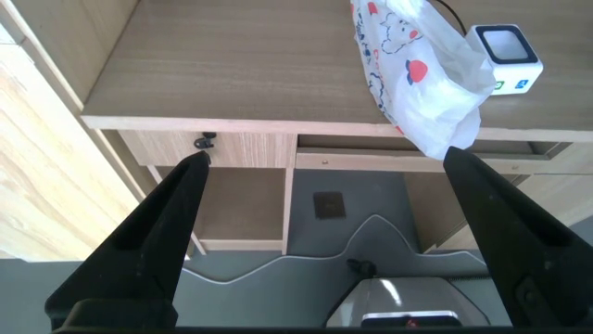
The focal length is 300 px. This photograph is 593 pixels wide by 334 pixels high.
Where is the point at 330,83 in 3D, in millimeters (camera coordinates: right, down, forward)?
(55, -147, 512)

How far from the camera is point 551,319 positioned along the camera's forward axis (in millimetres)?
76

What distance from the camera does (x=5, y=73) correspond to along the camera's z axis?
1.213 feet

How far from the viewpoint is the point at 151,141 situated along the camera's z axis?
503 millimetres

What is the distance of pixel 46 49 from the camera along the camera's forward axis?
37.0 cm

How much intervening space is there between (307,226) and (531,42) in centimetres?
82.3

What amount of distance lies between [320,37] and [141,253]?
0.58m

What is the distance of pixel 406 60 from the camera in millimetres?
373

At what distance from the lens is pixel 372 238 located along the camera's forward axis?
1117mm

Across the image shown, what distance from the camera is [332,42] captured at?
1.906ft

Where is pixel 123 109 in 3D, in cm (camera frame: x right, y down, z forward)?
(-25.6, -9.2, 44.3)

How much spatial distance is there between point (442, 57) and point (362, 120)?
0.19 metres

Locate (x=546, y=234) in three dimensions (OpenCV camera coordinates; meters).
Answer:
(0.070, 0.018, 0.085)

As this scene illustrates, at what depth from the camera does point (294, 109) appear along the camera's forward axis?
470mm

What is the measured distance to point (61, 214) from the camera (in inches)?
26.46

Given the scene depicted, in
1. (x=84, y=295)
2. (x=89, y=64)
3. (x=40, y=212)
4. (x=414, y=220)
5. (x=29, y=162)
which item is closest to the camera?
(x=84, y=295)

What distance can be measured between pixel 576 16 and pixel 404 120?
2.194 feet

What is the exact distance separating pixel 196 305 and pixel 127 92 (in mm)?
736

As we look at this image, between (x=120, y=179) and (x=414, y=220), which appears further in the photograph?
(x=414, y=220)

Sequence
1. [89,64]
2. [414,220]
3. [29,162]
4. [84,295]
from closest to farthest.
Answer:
[84,295], [89,64], [29,162], [414,220]

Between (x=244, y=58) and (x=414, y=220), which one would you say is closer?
(x=244, y=58)

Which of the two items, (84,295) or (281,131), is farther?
(281,131)

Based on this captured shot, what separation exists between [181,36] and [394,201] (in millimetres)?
958
